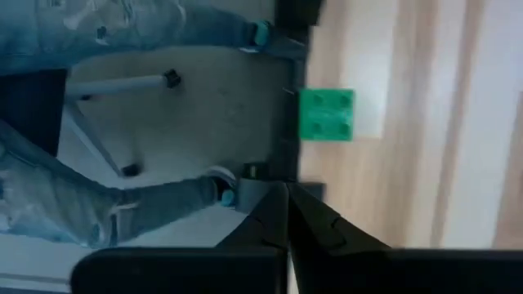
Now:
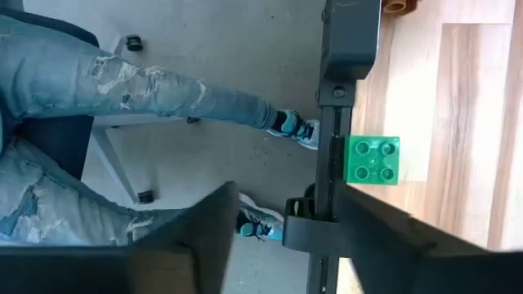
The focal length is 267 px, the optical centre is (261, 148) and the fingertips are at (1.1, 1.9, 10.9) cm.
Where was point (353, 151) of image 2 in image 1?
[307, 105]
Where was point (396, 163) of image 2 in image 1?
[351, 118]
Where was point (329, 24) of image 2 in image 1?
out of view
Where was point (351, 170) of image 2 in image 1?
[306, 125]
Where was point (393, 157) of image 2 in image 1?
[347, 110]
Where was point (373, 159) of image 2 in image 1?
[327, 113]
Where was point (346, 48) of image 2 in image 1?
out of view
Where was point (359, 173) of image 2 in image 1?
[313, 128]
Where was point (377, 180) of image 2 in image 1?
[331, 136]
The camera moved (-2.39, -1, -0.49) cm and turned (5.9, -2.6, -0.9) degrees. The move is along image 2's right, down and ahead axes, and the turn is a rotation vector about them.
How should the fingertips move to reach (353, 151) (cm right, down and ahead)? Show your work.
In image 1: (307, 105)
Lens distortion: small
Corrected for the turn = (307, 105) rotated by (-5.9, 2.6, 0.9) degrees = (319, 133)
Disparity in x = 319 − 353 = -34 px
Pixels from centre = 319 − 261 = 58 px
Depth = (focal length × move right − pixels from centre × move ahead) ÷ disparity = (267 × (-2.39) − 58 × (-0.49)) ÷ (-34) = (-638.13 − (-28.42)) ÷ (-34) = -609.71 ÷ (-34) = 17.9 cm
Right of the camera = (x − centre x) × depth ÷ focal length = (353 − 261) × 17.9 ÷ 267 = 6.2 cm
Down from the camera = (y − centre y) × depth ÷ focal length = (151 − 148) × 17.9 ÷ 267 = 0.2 cm
From the fingertips = (right, down, depth) − fingertips = (6.2, 0.2, 17.9) − (1.1, 1.9, 10.9) = (5.1, -1.7, 7.0) cm
Between the fingers? no
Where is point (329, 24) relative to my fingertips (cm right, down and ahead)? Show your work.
In image 1: out of view, so can't triangulate
Depth by eye ≈ 14.1 cm
Right of the camera = (x − centre x) × depth ÷ focal length = (329 − 261) × 14.1 ÷ 267 = 3.6 cm
Down from the camera = (y − centre y) × depth ÷ focal length = (24 − 148) × 14.1 ÷ 267 = -6.5 cm
From the fingertips = (right, down, depth) − fingertips = (3.6, -6.5, 14.1) − (1.1, 1.9, 10.9) = (2.5, -8.4, 3.2) cm
Between the fingers? no
